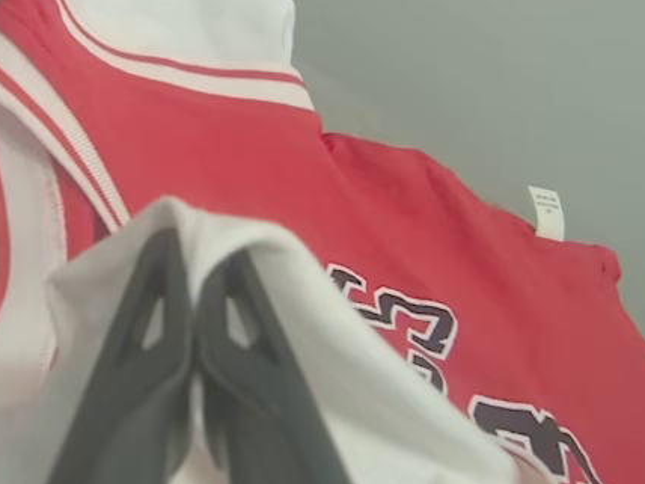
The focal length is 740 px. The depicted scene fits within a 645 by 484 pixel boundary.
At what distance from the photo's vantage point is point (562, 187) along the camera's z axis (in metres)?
1.042

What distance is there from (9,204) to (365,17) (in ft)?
2.055

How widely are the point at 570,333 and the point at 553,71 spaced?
0.559 metres

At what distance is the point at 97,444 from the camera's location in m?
0.070

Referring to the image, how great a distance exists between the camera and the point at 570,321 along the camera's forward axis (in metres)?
0.389

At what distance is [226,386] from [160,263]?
0.93 inches

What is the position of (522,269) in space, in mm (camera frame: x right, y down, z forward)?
(95, 13, 376)

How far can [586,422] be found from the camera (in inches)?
13.52

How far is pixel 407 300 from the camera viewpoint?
293 mm

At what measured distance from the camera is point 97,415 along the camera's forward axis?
0.073 m

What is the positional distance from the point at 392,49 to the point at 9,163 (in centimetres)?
65.3

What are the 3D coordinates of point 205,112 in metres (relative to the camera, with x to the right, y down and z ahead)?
(-0.042, -0.047, 0.266)

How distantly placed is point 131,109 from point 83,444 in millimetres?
187

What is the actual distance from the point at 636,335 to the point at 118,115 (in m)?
0.344

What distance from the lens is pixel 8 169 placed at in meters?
0.192

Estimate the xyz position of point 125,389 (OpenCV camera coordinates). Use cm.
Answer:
(-2.1, 1.6, 7.7)

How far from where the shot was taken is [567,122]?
93.9 centimetres

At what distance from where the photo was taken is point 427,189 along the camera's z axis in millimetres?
351
